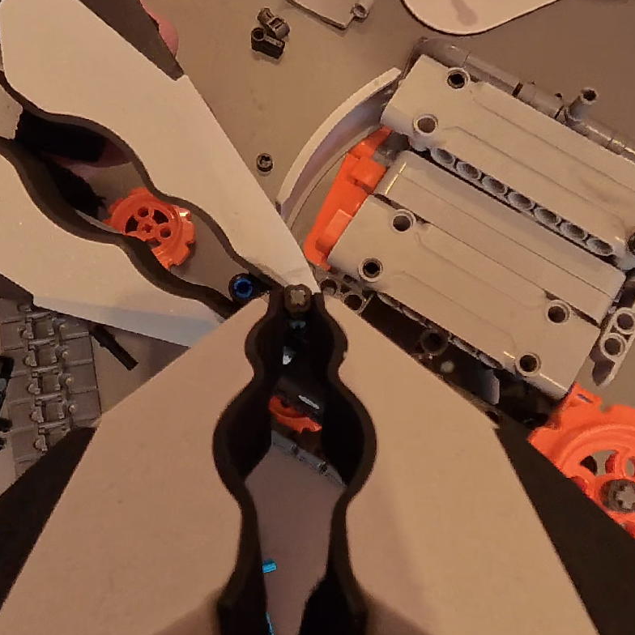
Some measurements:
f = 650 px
In camera coordinates, the point at (280,568) has a depth of 26.0 cm.
The z-distance from the camera to the point at (147,515) is 7.7 cm.
In this image, the depth of the point at (459,103) is roughly 18.3 cm.
From the lens, the point at (149,57) is about 15.1 cm away.
